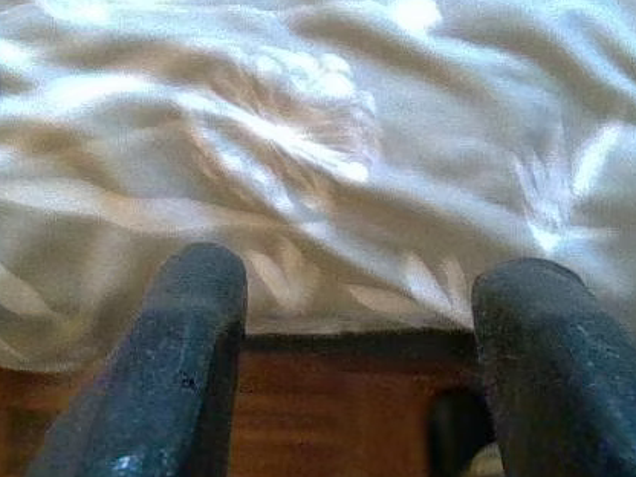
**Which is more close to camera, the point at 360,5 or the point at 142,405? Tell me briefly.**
The point at 142,405, I think.

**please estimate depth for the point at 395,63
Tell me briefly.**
Looks like 27 centimetres.

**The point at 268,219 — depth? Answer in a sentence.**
I'd say 27 centimetres.

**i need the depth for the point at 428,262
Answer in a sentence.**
Its depth is about 28 centimetres.

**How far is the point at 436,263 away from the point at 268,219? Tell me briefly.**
Estimated: 8 centimetres.

